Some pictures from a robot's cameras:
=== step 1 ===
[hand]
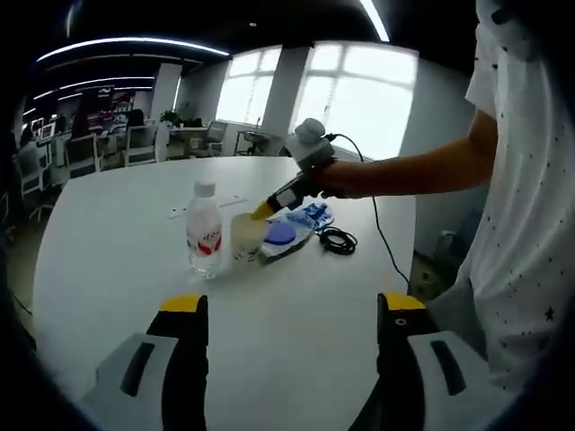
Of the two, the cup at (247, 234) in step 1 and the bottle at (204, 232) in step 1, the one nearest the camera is the bottle.
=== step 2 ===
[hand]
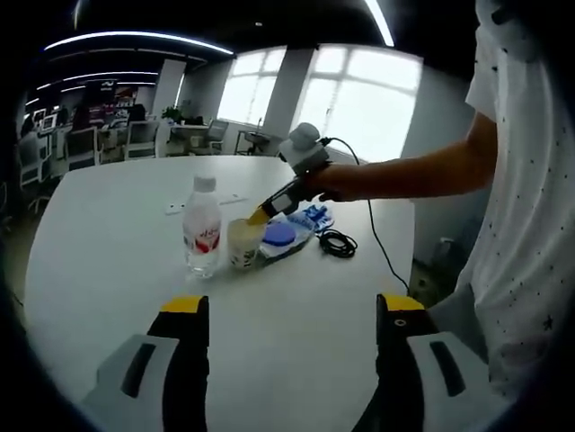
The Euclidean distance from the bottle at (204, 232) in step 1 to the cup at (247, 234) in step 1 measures 77 millimeters.
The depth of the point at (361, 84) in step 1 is 2075 millimeters.
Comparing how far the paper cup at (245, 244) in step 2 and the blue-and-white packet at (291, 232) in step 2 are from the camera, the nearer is the paper cup.
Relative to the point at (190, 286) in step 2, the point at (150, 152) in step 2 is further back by 1565 millimeters.
